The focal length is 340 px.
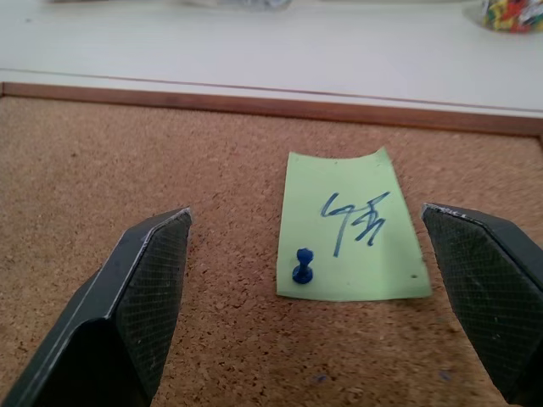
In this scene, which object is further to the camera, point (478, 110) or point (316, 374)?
point (478, 110)

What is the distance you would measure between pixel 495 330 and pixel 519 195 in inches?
4.06

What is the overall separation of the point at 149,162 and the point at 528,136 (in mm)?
203

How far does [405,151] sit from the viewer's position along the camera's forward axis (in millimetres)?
173

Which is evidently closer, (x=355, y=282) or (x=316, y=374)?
(x=316, y=374)

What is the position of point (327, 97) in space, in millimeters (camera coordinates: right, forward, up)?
(40, 226, 71)

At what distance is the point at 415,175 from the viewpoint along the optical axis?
15.9 centimetres

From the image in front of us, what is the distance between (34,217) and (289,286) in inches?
5.09

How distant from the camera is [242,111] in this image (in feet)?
0.69

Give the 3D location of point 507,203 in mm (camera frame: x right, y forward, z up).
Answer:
(103, 143, 0)

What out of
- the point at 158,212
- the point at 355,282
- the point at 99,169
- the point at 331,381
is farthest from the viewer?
the point at 99,169

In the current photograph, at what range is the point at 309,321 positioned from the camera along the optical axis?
11.4 centimetres

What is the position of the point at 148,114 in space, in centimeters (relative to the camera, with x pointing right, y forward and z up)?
(-8.1, 22.2, 5.9)

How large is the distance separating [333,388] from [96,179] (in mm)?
152

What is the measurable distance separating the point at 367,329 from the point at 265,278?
40 millimetres

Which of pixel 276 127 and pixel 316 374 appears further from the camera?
pixel 276 127

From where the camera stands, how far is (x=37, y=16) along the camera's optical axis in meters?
0.43

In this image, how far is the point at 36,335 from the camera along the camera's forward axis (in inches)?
4.62

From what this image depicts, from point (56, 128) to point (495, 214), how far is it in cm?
25.5

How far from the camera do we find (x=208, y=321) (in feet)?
0.38

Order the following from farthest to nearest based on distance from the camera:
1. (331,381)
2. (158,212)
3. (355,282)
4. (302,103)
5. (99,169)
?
(302,103) > (99,169) > (158,212) > (355,282) > (331,381)

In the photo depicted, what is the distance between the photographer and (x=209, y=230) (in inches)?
5.77

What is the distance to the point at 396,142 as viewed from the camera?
179mm
